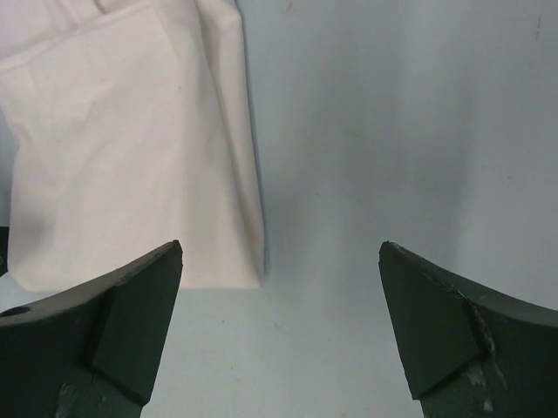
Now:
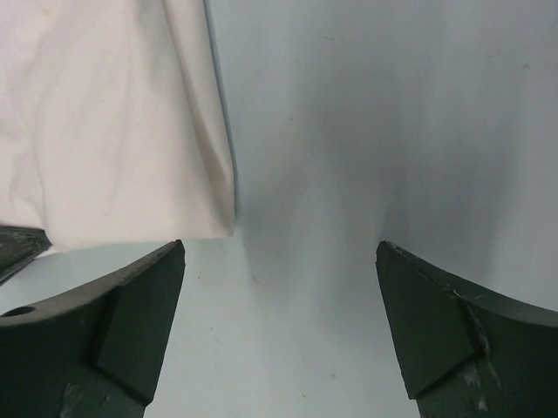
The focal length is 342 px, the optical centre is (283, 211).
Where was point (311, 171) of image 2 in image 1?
[336, 240]
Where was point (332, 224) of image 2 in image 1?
[351, 285]
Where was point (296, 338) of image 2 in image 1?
[313, 381]
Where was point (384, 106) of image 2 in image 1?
[401, 195]
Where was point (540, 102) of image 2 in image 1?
[522, 207]
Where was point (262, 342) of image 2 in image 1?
[281, 383]
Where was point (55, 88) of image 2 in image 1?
[104, 146]
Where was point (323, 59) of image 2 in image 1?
[352, 152]
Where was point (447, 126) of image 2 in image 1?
[451, 217]
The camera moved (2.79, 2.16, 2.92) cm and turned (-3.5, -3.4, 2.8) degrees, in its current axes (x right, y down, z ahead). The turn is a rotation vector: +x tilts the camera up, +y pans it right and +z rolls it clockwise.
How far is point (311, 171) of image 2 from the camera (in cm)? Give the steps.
Same point in image 1: (336, 240)
Lens distortion: small
With the camera's turn undone = (336, 240) rotated by (3.5, 3.4, -2.8) degrees = (358, 216)
Parallax in x = 358 - 311 = 47 px
Pixels from centre = 358 - 283 = 75 px
Depth = (focal length * move right - pixels from centre * move ahead) / parallax = (342 * 2.79 - 75 * 2.92) / 47 = (954.18 - 219) / 47 = 735.18 / 47 = 15.6 cm
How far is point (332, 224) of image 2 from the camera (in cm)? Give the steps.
Same point in image 1: (351, 285)
Lens distortion: small
With the camera's turn undone = (351, 285) rotated by (3.5, 3.4, -2.8) degrees = (375, 260)
Parallax in x = 375 - 332 = 43 px
Pixels from centre = 375 - 283 = 92 px
Depth = (focal length * move right - pixels from centre * move ahead) / parallax = (342 * 2.79 - 92 * 2.92) / 43 = (954.18 - 268.64) / 43 = 685.54 / 43 = 15.9 cm
